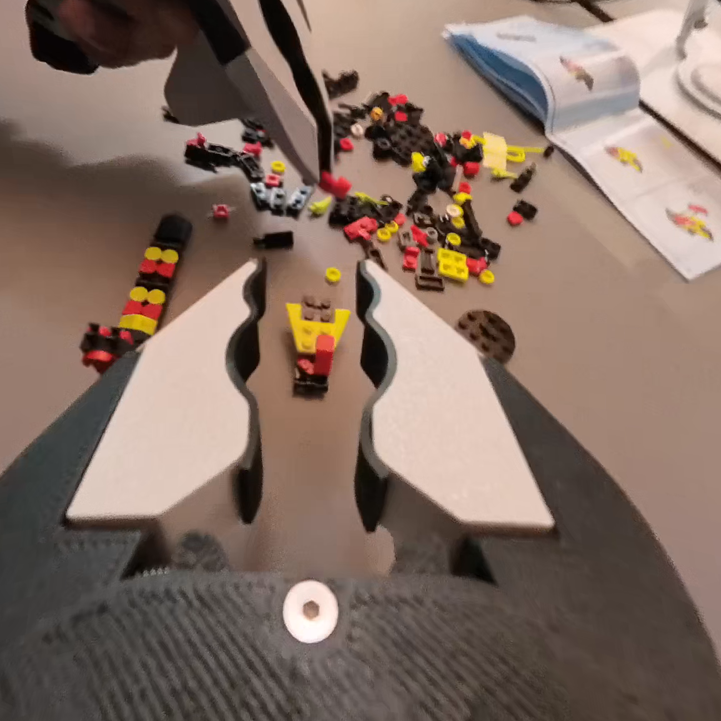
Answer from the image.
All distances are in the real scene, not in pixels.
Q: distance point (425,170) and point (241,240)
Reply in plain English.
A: About 0.128m.
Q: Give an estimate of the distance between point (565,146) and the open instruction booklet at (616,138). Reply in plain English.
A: About 0.048m, straight-line.
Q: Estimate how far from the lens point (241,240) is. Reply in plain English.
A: Maybe 0.235m.
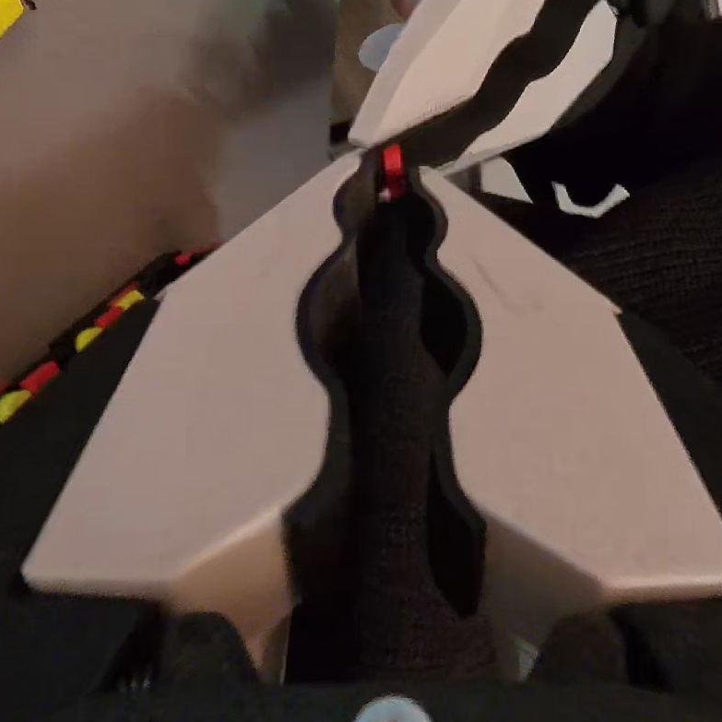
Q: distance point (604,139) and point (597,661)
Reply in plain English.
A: About 0.384m.
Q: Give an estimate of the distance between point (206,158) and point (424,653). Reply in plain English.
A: About 0.161m, straight-line.
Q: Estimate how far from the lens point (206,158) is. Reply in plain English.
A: Maybe 0.233m.
